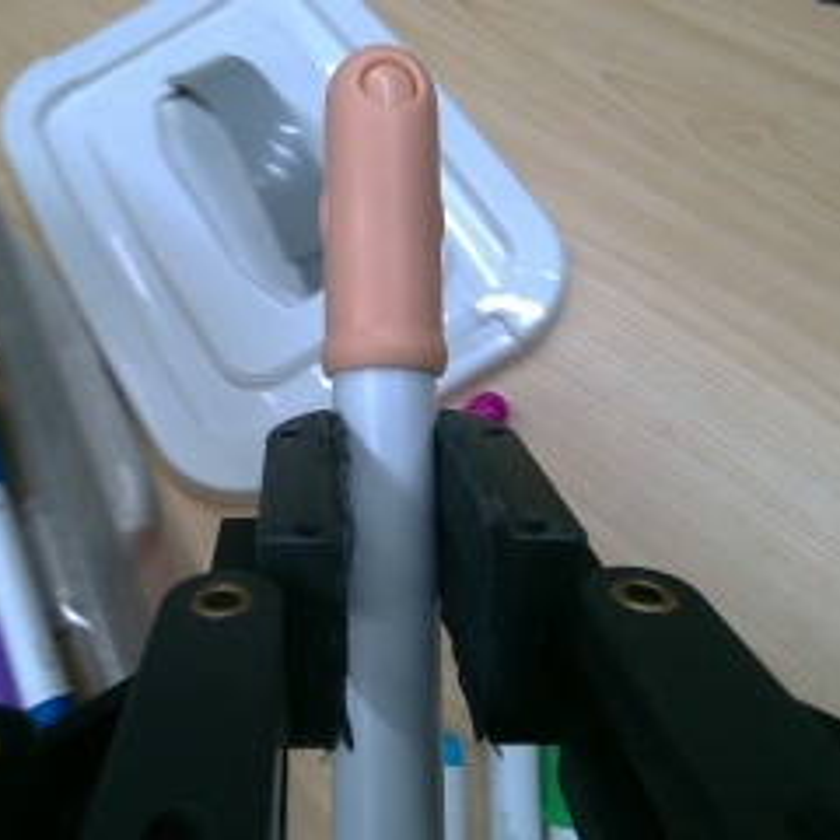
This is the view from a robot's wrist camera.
the peach cap maximum length ... 1.6 in
the peach cap real width ... 0.6 in
the peach cap distance from viewpoint ... 3.8 in
